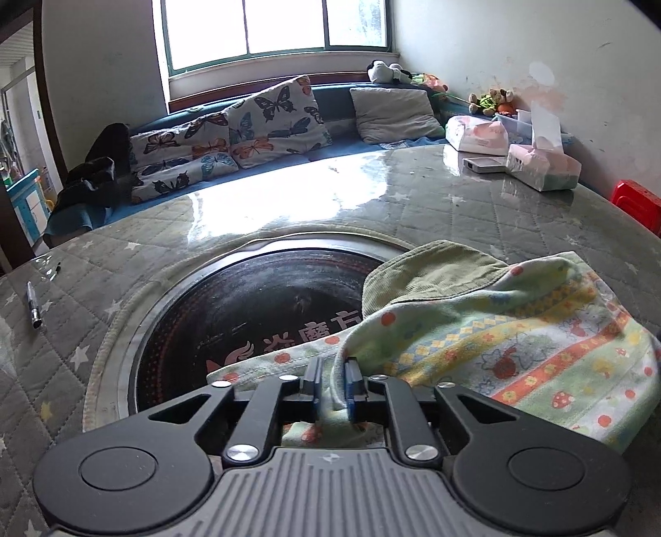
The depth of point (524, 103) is 1430 millimetres.
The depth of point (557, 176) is 364 millimetres.
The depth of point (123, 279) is 270 millimetres.
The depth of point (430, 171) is 435 millimetres.
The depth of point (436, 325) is 174 millimetres.
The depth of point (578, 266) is 195 millimetres.
